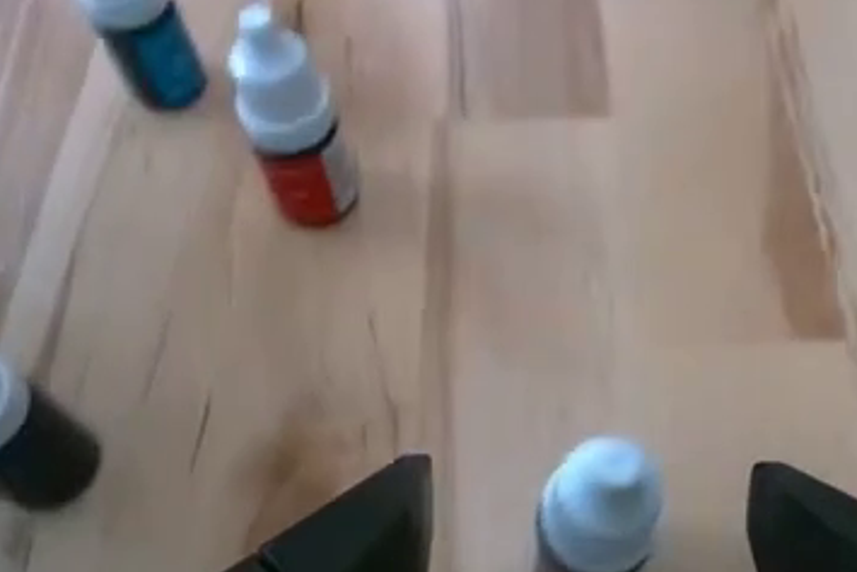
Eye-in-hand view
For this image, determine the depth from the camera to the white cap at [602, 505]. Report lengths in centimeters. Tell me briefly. The depth of the white cap at [602, 505] is 10.3 centimetres.
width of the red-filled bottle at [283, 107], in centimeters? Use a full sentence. To fit around the red-filled bottle at [283, 107], the fingers should spread 1.7 centimetres.
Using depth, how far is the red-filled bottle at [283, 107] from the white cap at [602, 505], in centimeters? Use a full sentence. Measured point to point, the red-filled bottle at [283, 107] and the white cap at [602, 505] are 9.9 centimetres apart.
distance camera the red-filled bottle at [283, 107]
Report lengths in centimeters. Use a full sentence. Measured from the camera, the red-filled bottle at [283, 107] is 14.8 centimetres away.
